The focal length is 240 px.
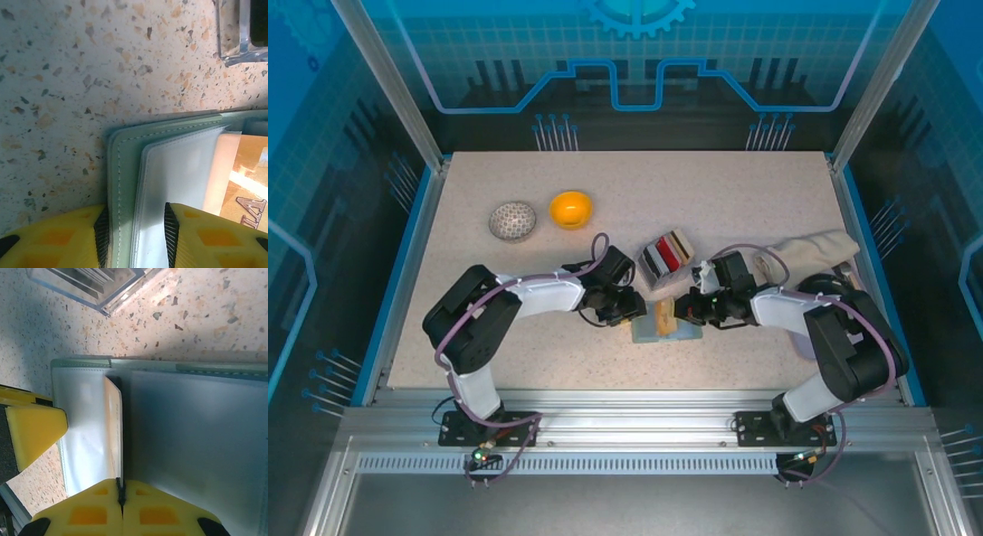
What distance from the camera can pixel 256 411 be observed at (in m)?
0.078

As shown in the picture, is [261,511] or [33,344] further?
[33,344]

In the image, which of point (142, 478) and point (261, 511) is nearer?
point (261, 511)

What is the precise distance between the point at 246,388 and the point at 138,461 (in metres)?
0.063

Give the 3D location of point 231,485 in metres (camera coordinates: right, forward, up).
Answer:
(0.036, 0.088, -0.031)

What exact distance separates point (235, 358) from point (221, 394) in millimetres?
13

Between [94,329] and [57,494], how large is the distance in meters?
0.158

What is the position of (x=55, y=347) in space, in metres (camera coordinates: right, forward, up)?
(-0.055, 0.163, 0.038)

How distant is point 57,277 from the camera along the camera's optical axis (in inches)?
3.23

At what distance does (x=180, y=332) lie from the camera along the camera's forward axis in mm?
94

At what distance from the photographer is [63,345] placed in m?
0.155

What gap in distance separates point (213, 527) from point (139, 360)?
74 millimetres

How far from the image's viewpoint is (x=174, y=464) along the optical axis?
0.103 m

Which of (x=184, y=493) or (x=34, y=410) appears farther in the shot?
(x=34, y=410)

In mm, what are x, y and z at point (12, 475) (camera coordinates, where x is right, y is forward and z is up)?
(-64, 119, -39)

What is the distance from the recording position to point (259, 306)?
0.241ft

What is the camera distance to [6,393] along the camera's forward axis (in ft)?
0.515

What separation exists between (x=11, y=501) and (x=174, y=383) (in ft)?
1.176

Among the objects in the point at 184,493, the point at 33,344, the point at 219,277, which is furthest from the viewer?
the point at 33,344

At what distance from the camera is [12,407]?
0.376ft

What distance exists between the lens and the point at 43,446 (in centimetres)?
13.0

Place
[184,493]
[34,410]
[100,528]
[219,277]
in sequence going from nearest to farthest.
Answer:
[100,528], [219,277], [184,493], [34,410]

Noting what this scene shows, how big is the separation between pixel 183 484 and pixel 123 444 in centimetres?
3.7
